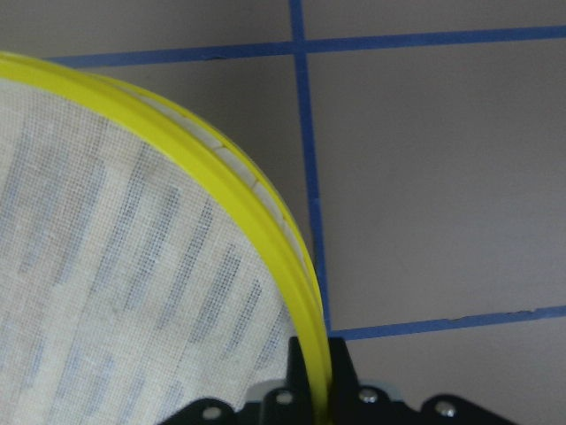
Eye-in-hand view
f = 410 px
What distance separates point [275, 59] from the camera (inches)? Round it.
About 13 in

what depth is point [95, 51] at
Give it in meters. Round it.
About 0.31 m

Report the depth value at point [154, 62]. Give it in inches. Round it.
About 13 in

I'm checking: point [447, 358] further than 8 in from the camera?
Yes

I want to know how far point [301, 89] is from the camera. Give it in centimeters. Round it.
About 33 cm

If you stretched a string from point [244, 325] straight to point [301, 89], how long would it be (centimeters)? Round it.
About 22 cm

